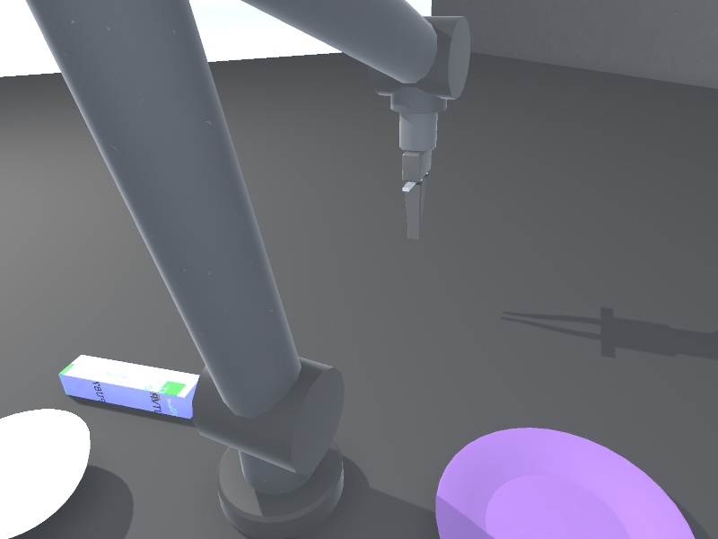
line length the surface at (654,443) to the surface at (477,254) ... 533 mm
the box located at (130,385) distance to camera ... 694 mm
farther target (the surface at (500,414), the surface at (477,254)) ... The surface at (477,254)
the surface at (288,137) camera range ... 2014 mm
